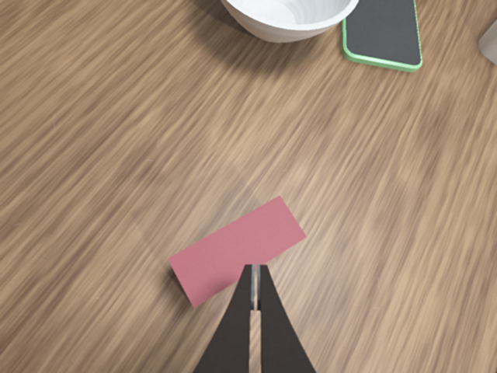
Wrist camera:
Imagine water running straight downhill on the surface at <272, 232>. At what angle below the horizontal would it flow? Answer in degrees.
0
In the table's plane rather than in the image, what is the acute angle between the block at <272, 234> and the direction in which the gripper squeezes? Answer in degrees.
33
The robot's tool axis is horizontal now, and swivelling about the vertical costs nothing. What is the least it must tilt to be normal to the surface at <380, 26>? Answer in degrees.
90
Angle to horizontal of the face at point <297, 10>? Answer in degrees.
47
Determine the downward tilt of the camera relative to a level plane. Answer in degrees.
68
